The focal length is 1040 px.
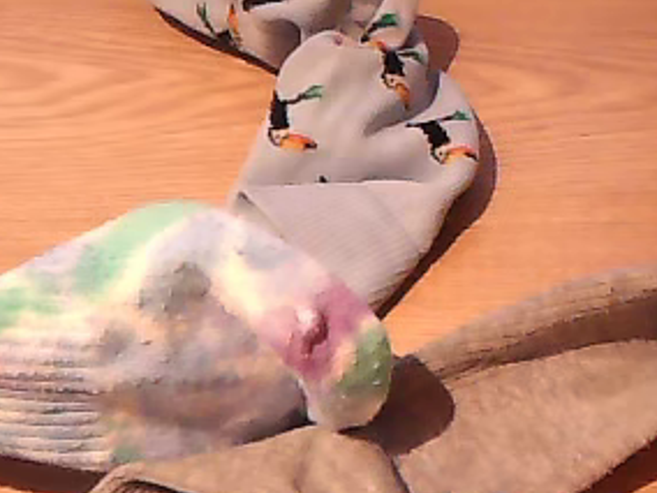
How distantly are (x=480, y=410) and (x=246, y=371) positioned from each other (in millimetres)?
66

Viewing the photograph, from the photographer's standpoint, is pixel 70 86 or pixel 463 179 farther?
pixel 70 86

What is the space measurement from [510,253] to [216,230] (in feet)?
0.394

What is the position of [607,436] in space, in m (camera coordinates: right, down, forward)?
(0.069, 0.047, 0.253)

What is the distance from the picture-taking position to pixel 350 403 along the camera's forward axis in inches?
9.63

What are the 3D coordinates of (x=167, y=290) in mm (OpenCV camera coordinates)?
(-35, 10, 238)

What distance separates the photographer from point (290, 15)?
0.375 meters

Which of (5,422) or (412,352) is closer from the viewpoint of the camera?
(5,422)

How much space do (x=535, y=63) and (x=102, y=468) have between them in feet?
0.742

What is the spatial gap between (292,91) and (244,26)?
5.4 cm

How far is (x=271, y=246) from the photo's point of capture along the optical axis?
0.243 m

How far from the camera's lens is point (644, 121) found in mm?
364

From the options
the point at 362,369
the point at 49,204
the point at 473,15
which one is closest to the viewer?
the point at 362,369

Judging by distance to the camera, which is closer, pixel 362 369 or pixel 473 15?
pixel 362 369

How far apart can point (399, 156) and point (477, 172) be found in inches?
1.32

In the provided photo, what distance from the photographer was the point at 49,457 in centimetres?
25.8

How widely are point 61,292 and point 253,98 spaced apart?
17.7 centimetres

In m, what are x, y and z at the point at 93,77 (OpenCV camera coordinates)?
(-0.090, -0.065, 0.426)

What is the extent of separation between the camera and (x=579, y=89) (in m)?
0.381

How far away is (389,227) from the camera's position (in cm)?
32.3

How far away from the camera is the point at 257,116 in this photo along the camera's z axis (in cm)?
39.6

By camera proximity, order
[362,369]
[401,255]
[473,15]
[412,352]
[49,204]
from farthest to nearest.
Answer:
1. [473,15]
2. [49,204]
3. [401,255]
4. [412,352]
5. [362,369]

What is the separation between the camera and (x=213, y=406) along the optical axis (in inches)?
10.08
